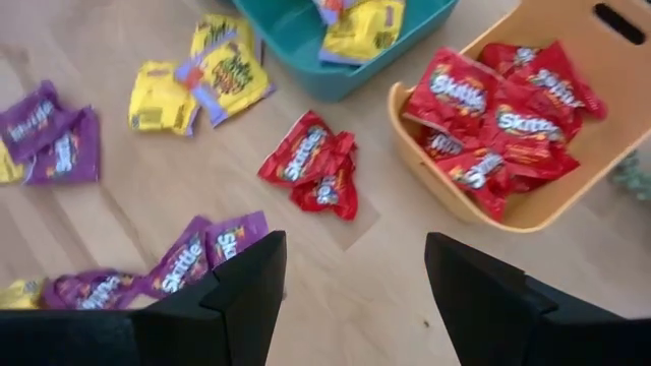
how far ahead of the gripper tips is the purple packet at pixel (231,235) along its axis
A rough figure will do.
Around 173 mm
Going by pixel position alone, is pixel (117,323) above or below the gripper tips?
Below
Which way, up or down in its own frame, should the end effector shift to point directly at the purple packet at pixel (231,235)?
Down
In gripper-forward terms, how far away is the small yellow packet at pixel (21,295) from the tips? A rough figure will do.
Around 140 mm
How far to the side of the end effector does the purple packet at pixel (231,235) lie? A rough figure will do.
Left: 98 mm
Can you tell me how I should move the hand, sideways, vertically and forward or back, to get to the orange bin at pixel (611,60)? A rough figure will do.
Right: 233 mm, up: 57 mm and forward: 202 mm
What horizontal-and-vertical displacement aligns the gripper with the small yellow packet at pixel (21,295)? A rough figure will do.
Left: 280 mm and down: 138 mm
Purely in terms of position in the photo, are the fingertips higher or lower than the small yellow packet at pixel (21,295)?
Higher
